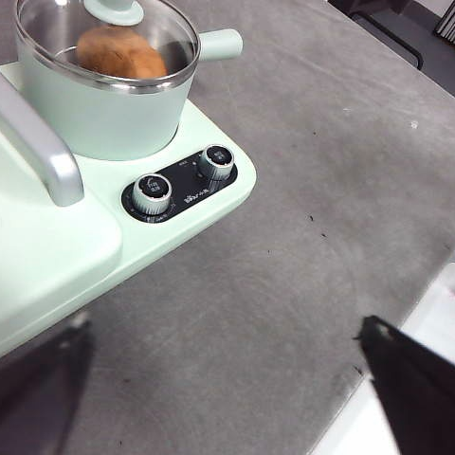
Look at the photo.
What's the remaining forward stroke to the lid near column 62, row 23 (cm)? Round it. 32 centimetres
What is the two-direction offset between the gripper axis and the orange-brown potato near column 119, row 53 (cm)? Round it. 9 centimetres left; 8 centimetres up
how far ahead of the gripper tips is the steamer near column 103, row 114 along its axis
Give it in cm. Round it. 26 centimetres
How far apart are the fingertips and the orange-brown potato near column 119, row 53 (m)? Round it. 0.32 metres
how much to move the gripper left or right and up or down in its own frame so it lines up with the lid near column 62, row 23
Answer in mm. 149 millimetres left; 107 millimetres up
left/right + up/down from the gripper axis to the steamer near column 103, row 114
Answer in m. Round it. 0.11 metres left; 0.03 metres up
